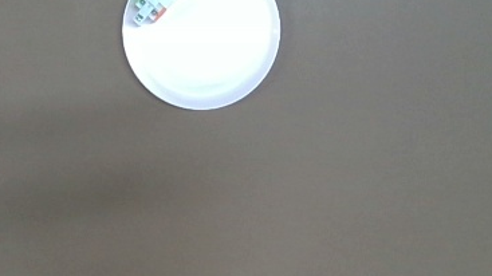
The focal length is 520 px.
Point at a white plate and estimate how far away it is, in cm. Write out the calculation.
Location: (208, 52)
Edges: (122, 30), (279, 30)
Span in pixels = 279 - 122 = 157 px
Physical span: about 18.4 cm
Depth = focal length * physical span / span in pixels = 520 * 18.4 / 157 = 60.9 cm
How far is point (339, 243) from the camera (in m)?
0.66
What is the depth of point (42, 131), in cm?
64.6
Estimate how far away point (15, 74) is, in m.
0.64
